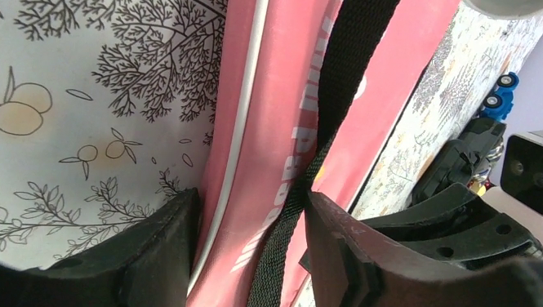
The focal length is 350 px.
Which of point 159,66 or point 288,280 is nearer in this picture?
point 159,66

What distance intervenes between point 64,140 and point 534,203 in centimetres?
25.4

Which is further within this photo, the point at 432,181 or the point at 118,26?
the point at 432,181

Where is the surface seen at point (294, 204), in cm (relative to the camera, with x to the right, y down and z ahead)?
(1.0, 2.3, 15.6)

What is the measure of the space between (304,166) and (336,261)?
64mm

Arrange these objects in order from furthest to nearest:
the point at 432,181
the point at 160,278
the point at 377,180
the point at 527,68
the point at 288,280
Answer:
the point at 527,68
the point at 432,181
the point at 377,180
the point at 288,280
the point at 160,278

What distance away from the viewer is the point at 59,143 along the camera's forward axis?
9.8cm

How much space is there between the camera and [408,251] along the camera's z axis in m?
0.084

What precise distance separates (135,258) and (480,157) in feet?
2.037

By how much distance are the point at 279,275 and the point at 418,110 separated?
252 mm

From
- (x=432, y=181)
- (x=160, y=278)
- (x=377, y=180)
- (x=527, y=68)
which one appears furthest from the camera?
(x=527, y=68)

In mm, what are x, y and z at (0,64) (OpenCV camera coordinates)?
(-63, -21, 79)

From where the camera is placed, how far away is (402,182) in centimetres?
45.4

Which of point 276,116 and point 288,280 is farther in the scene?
point 288,280

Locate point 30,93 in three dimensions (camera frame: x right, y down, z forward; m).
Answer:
(-0.061, -0.015, 0.087)

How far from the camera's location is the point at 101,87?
100mm

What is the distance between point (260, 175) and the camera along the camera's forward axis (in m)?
0.132

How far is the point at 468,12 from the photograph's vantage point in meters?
0.324

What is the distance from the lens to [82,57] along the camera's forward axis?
0.092 m

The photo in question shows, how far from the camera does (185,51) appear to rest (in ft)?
0.380

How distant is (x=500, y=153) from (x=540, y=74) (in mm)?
352

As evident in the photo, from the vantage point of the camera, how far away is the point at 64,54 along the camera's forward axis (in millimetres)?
88
